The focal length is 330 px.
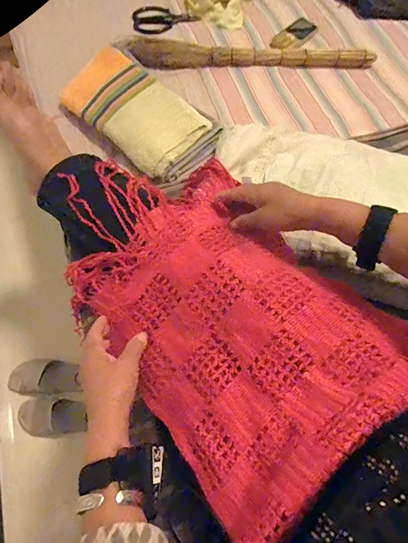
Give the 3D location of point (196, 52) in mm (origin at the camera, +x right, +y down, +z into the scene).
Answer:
(-16, -496, 757)

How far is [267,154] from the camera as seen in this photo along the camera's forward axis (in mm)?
572

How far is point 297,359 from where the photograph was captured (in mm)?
379

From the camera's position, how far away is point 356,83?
742mm

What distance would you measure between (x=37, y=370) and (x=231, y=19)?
3.486ft

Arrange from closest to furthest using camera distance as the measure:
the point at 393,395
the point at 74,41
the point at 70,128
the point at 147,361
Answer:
the point at 393,395 < the point at 147,361 < the point at 70,128 < the point at 74,41

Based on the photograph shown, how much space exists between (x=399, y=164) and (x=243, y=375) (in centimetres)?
42.7

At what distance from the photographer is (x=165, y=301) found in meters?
0.431

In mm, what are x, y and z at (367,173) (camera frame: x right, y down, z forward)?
(264, -159, 539)

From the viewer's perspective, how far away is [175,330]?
41.9 centimetres

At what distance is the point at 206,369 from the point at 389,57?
0.879 metres

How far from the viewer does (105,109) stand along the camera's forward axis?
69.9cm

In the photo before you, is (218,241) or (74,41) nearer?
(218,241)

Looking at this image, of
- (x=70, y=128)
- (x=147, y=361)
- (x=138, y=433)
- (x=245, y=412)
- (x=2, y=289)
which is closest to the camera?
(x=245, y=412)

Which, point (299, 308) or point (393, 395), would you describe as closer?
point (393, 395)

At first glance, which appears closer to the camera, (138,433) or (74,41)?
(138,433)

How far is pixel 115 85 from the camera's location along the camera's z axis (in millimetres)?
702

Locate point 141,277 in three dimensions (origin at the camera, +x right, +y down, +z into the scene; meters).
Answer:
(-0.086, 0.008, 0.455)

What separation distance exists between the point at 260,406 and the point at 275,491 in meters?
0.082

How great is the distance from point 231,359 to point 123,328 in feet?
0.519

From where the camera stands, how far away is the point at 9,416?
0.959 m

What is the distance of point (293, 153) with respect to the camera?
56.0 centimetres

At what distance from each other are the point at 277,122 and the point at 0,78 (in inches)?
19.93
